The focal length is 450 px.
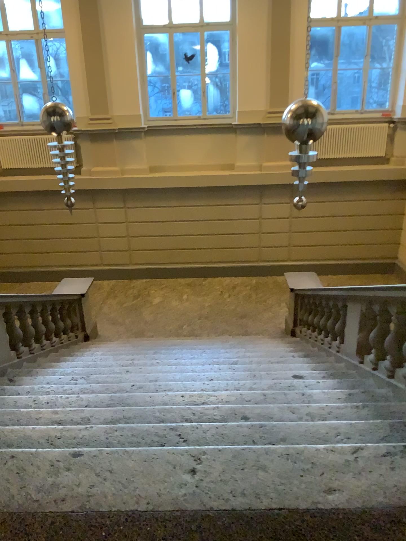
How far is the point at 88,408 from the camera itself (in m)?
2.86

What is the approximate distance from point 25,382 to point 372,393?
2676mm

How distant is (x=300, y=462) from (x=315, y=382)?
1480 mm

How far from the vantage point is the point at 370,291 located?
3.49m

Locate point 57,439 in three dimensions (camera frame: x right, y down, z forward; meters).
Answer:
(-0.74, 0.89, 2.29)

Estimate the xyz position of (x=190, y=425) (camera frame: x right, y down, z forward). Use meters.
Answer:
(-0.07, 0.89, 2.50)

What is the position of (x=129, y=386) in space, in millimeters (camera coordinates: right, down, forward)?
(-568, 949, 3479)

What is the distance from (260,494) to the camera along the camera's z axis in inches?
71.5

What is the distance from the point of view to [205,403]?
2941 millimetres

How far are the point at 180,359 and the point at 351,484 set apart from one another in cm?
296

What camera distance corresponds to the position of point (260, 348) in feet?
16.4

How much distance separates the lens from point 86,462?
6.62ft

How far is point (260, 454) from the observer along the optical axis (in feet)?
6.74

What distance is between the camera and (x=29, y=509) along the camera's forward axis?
1.78m

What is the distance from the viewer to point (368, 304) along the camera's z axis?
3748mm

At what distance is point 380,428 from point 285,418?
50cm
